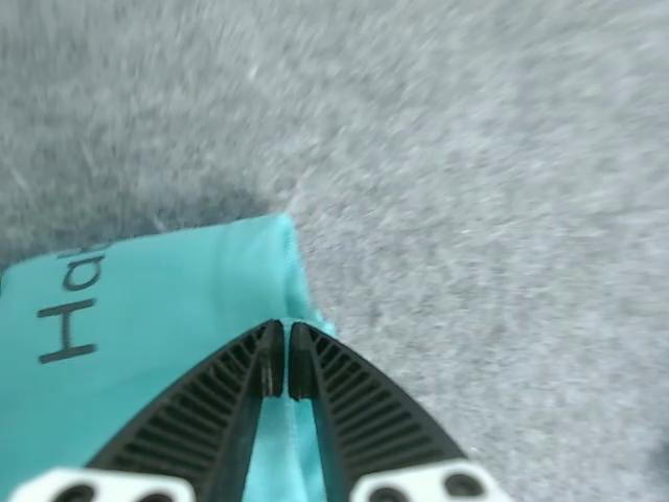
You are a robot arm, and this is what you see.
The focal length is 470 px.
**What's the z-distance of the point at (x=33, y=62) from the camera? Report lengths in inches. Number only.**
7.6

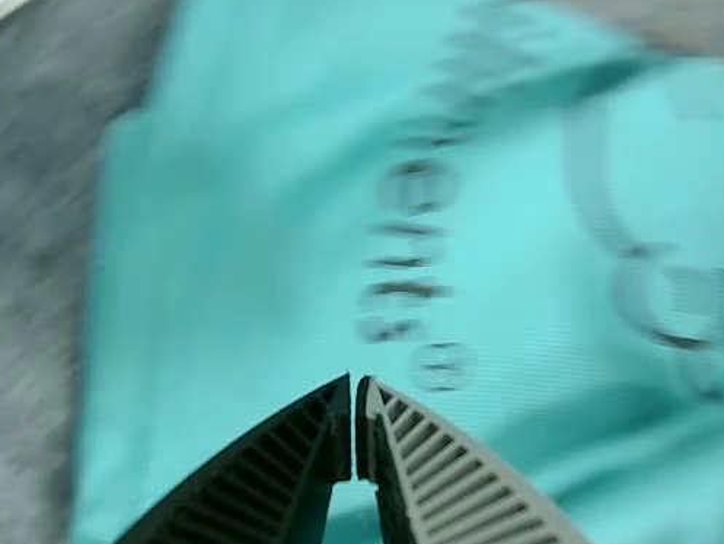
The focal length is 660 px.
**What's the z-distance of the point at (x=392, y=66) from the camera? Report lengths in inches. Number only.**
6.8

